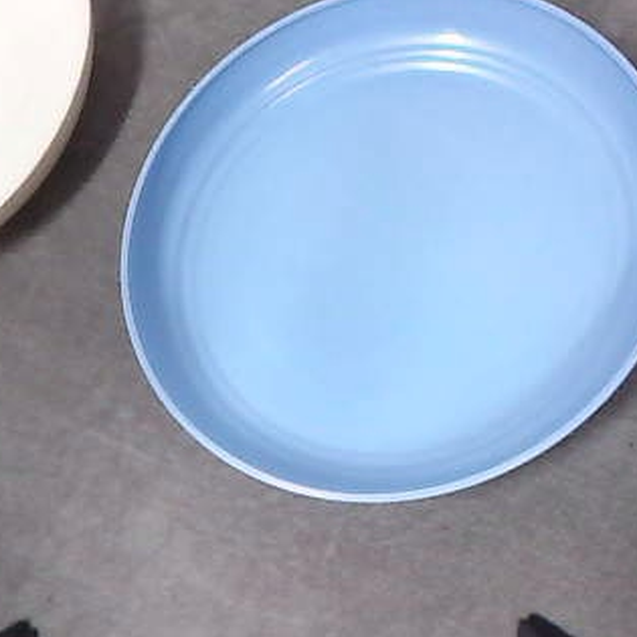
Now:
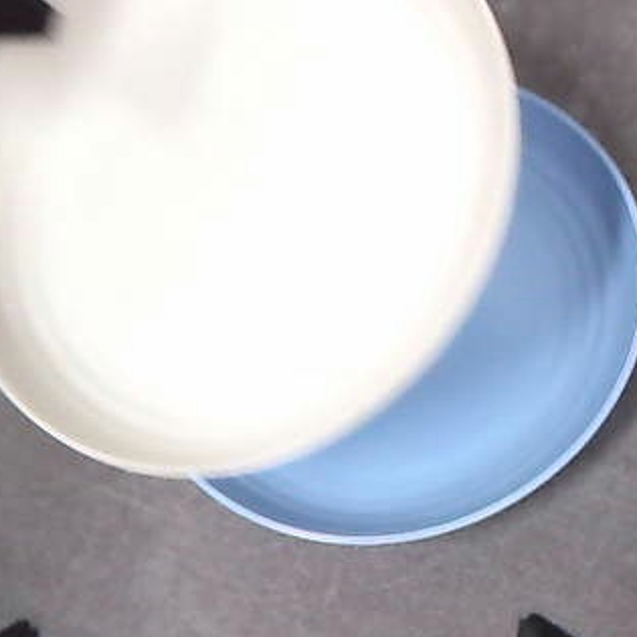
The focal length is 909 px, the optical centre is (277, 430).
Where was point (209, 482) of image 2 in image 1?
[203, 432]
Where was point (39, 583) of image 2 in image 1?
[28, 530]
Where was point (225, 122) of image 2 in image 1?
moved
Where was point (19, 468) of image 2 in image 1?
[7, 409]
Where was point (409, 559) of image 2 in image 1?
[414, 515]
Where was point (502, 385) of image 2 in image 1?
[519, 331]
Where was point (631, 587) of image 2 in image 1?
out of view
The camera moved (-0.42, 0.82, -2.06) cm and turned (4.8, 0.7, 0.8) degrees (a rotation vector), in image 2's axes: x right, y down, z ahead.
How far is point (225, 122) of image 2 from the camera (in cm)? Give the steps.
In image 1: it moved, so can't triangulate
Depth ≈ 30.2 cm
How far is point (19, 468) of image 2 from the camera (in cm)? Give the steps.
In image 1: (7, 409)
Lens distortion: small
Corrected for the turn = (7, 409) rotated by (-4.8, -0.7, -0.8) degrees = (-5, 489)
Disparity in x = -5 − 19 = -24 px
Pixels from centre = -5 − 277 = -282 px
Depth = (focal length × move right − pixels from centre × move ahead) ÷ disparity = (909 × (-0.42) − (-282) × (-2.06)) ÷ (-24) = (-381.78 − 580.92) ÷ (-24) = -962.7 ÷ (-24) = 40.1 cm
